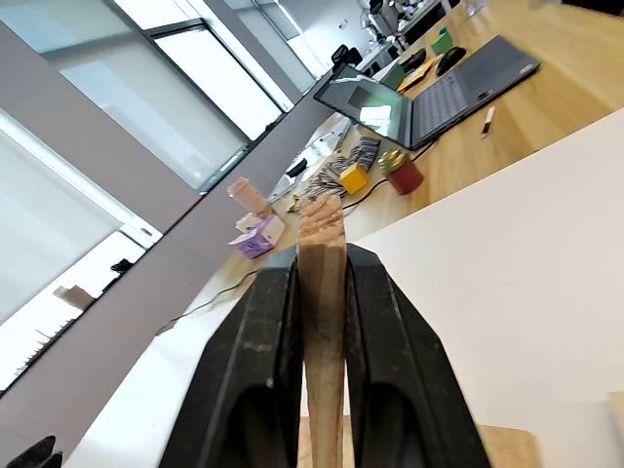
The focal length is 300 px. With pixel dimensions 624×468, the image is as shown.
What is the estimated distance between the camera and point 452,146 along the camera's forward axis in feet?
1.686

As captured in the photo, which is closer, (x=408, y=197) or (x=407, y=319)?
(x=407, y=319)

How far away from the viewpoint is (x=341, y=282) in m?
0.079

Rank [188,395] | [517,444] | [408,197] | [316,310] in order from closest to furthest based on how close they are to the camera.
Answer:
[188,395], [316,310], [517,444], [408,197]

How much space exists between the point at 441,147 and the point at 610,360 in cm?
44.4

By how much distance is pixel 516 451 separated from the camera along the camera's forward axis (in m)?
0.168

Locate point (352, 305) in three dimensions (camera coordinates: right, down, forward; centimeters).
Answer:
(0.8, 1.5, 7.0)

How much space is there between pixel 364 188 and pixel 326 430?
61.1cm

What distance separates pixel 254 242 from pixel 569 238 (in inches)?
29.16

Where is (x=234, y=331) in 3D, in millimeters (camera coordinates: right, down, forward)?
(-18, 19, 63)

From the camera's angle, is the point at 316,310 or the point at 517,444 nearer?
the point at 316,310

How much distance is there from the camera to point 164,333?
101.6 centimetres

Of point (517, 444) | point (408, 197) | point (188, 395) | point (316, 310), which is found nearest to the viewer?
point (188, 395)

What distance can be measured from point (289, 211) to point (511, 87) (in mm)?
669

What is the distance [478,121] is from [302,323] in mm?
554

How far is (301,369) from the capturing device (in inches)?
3.15

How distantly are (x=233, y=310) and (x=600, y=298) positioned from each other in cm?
24.9

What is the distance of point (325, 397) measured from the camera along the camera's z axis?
0.094 m

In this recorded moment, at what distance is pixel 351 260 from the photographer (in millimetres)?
83

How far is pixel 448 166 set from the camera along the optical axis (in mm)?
480

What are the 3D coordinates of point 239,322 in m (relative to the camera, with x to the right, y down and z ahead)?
(-0.017, 0.017, 0.064)

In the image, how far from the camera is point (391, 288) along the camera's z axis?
0.234 feet
